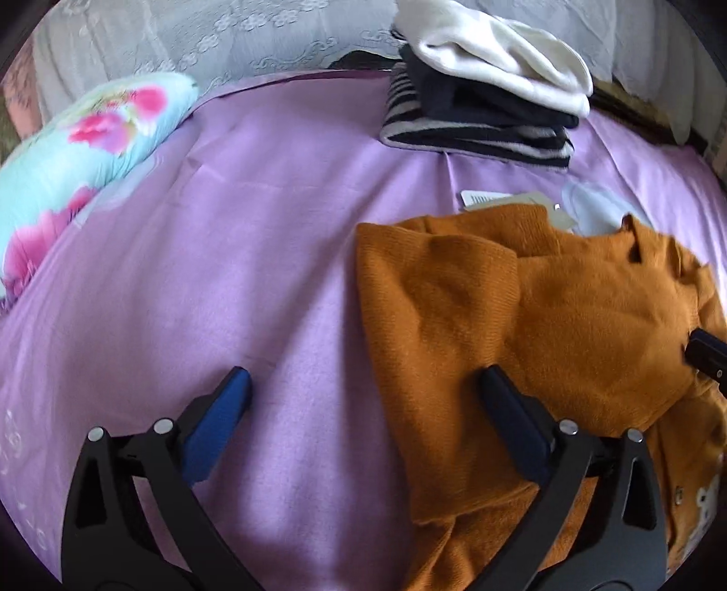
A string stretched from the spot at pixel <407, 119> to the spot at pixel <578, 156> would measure 218 millimeters.
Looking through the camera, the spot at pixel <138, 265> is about 127 millimeters away.
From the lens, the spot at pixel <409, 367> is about 96 millimeters away.
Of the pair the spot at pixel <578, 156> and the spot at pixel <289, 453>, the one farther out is the spot at pixel <578, 156>.
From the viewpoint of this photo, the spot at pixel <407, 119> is 225 millimeters away.
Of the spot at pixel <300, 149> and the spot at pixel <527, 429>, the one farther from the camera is the spot at pixel <300, 149>.
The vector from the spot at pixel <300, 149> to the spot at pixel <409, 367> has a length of 202 millimeters.
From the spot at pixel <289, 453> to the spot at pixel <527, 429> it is 77 millimeters.
